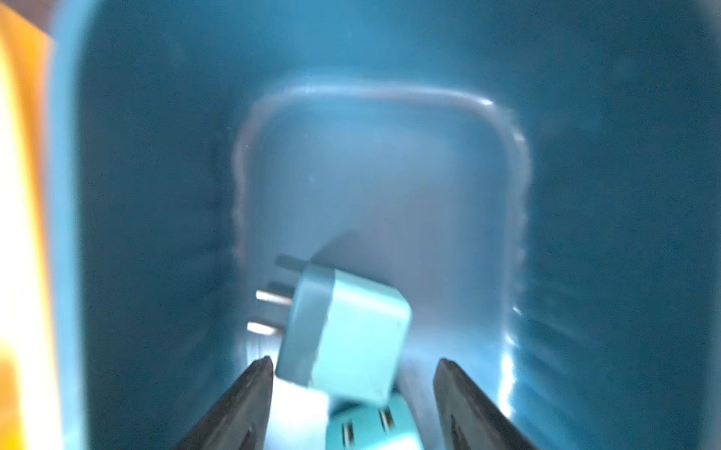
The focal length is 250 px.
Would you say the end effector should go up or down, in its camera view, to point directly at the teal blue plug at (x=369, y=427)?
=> In the wrist camera image, pointing straight at the teal blue plug at (x=369, y=427) requires the gripper to move down.
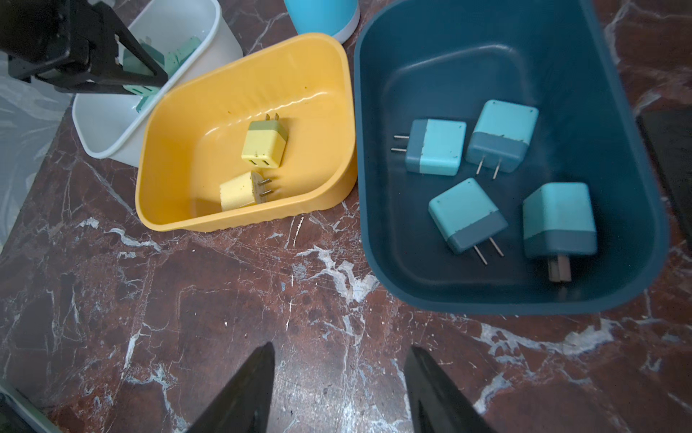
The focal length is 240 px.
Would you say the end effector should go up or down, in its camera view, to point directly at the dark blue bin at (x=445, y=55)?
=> In the wrist camera image, pointing straight at the dark blue bin at (x=445, y=55) requires the gripper to move up.
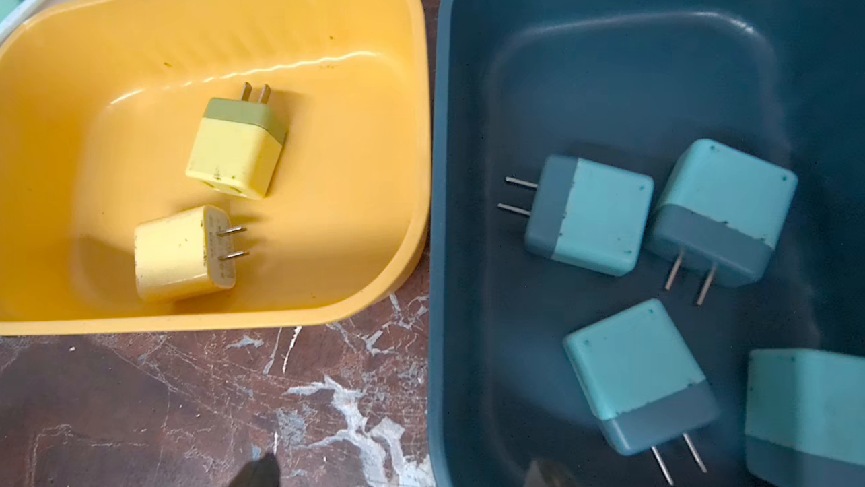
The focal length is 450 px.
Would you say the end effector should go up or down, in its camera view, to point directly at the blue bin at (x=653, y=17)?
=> In the wrist camera image, pointing straight at the blue bin at (x=653, y=17) requires the gripper to move up.
